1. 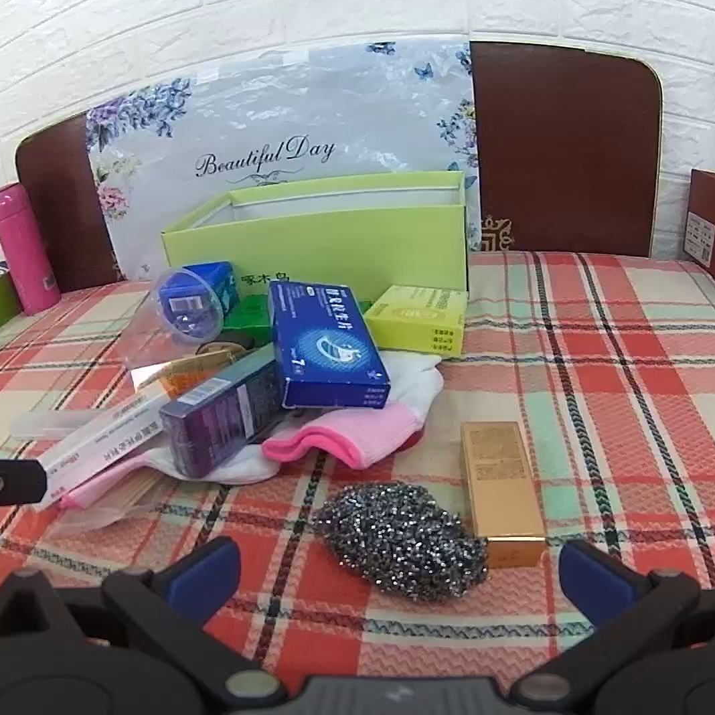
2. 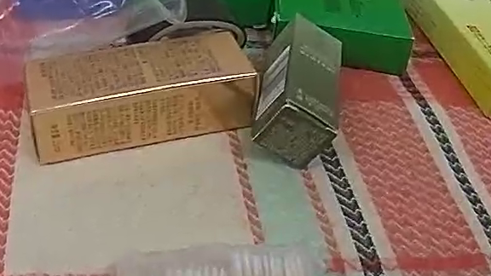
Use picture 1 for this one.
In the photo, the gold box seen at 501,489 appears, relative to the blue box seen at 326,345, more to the right.
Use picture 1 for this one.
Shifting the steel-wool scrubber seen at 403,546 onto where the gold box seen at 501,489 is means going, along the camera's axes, 46 millimetres right, 18 millimetres up and 36 millimetres forward.
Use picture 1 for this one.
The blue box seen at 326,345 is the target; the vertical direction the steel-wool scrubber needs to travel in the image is up.
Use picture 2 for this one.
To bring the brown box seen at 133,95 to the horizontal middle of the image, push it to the right.
